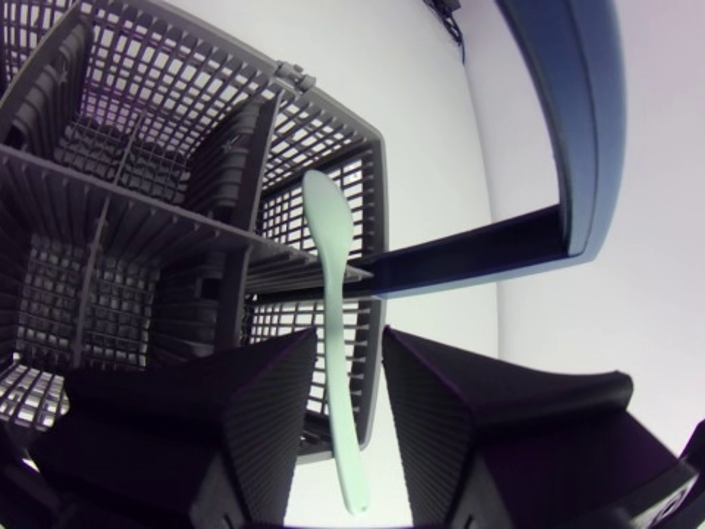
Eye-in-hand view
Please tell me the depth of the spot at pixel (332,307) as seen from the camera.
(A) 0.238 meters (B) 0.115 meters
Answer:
B
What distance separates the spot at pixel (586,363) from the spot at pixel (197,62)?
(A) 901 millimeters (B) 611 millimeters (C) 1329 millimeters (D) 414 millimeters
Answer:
B
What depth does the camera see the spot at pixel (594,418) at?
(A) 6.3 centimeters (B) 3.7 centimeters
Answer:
B
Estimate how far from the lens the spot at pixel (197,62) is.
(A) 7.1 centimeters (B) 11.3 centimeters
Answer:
B
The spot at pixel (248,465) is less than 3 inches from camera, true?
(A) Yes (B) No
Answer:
A
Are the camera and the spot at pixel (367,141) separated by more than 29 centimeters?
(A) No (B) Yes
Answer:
A
